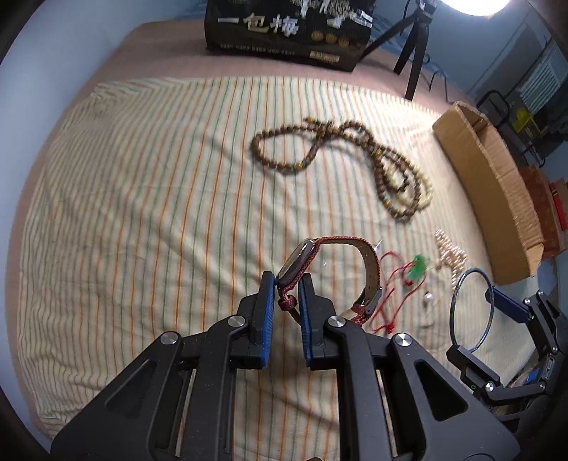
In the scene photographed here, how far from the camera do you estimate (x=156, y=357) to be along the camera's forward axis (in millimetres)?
50

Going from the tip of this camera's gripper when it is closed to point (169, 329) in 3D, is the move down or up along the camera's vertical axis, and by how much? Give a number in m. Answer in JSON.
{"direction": "down", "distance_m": 0.035}

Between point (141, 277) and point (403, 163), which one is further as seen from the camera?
point (403, 163)

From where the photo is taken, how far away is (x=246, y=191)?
0.16 meters

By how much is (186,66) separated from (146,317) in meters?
0.30

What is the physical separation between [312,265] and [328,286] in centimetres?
1.9

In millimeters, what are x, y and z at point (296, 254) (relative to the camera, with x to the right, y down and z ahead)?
(6, 16, 115)

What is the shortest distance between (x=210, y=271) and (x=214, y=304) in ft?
0.07

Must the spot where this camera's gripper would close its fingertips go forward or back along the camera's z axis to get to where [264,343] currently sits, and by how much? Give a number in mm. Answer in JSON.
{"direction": "back", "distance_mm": 62}

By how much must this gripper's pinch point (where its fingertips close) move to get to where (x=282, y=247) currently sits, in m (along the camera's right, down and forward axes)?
(-0.001, -0.018, 0.023)

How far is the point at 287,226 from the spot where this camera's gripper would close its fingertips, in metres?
0.04

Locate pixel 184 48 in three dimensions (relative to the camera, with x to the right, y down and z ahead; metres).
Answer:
(-0.159, -0.277, 0.234)

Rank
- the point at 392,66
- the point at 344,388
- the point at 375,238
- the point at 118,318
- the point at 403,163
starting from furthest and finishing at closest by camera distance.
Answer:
the point at 392,66 → the point at 403,163 → the point at 375,238 → the point at 118,318 → the point at 344,388

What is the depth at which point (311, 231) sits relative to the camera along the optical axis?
0.529ft

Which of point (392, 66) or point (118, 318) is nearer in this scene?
point (118, 318)

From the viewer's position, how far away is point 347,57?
0.817ft

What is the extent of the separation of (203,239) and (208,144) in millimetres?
84

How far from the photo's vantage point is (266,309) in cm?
8.8

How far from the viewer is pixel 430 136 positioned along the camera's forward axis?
248 millimetres

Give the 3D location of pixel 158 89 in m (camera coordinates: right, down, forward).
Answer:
(-0.146, -0.156, 0.187)

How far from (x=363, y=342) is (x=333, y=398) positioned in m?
0.10

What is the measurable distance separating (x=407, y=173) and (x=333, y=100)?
12.1 centimetres

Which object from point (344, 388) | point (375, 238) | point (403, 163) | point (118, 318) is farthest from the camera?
point (403, 163)

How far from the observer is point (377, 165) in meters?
0.20

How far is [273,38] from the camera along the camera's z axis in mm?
220

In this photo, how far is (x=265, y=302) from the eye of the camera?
9.3cm
